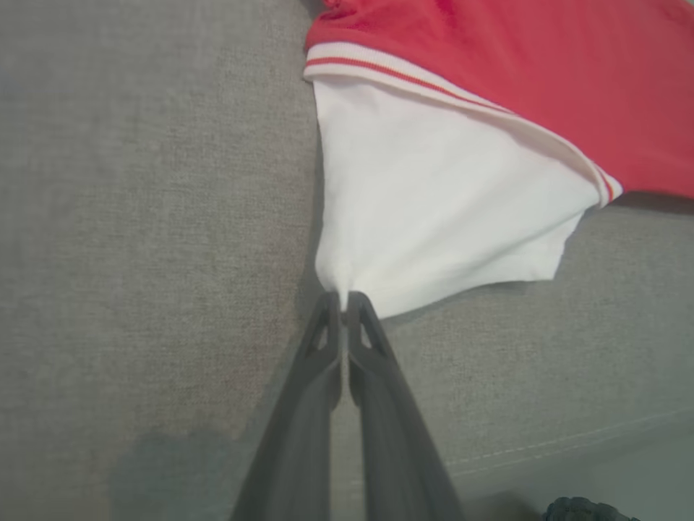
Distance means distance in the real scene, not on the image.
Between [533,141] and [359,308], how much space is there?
0.139m

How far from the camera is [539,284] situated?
0.172 m

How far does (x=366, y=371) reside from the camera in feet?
0.248

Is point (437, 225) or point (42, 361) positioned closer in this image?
point (42, 361)

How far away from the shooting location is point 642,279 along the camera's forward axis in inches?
7.79

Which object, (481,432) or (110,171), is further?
(481,432)

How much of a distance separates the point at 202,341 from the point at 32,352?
49 millimetres

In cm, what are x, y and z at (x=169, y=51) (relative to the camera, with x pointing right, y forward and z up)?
(-7.1, 14.4, 8.4)

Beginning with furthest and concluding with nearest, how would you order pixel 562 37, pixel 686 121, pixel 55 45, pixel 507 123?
pixel 686 121 > pixel 562 37 > pixel 507 123 > pixel 55 45

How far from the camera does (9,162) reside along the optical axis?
0.375 feet

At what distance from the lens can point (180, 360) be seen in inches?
4.59

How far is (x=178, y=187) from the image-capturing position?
12.9 centimetres

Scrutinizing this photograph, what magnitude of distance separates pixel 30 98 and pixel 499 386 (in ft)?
0.700

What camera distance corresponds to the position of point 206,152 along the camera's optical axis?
5.35 inches

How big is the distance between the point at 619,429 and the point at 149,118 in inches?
10.25

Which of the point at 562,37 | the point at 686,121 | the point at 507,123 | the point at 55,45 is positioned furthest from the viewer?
the point at 686,121

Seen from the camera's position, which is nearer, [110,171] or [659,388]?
[110,171]

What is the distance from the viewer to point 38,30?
0.427 feet

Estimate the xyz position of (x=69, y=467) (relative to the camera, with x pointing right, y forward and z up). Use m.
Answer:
(-0.084, 0.101, -0.062)

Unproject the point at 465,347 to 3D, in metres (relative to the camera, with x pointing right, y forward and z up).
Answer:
(0.051, 0.151, -0.038)

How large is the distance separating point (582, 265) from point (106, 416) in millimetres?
219

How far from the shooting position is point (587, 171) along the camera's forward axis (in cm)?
17.6

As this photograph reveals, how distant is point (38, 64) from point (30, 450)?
13.1cm
